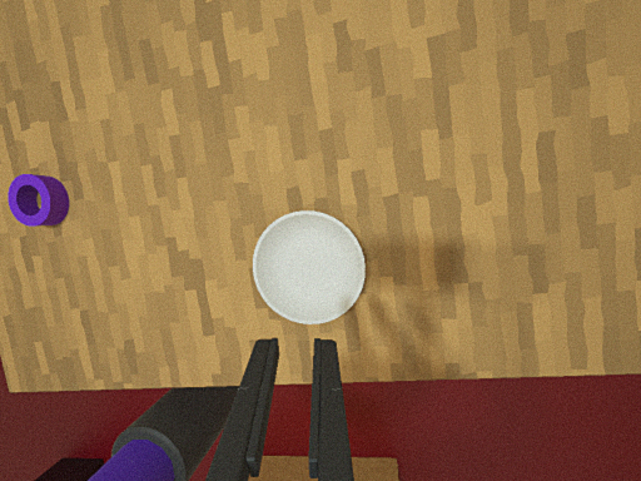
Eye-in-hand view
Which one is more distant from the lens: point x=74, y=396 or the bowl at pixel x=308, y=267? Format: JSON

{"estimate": "point x=74, y=396"}

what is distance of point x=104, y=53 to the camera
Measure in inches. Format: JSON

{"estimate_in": 11.3}

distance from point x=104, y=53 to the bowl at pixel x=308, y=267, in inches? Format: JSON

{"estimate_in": 11.5}

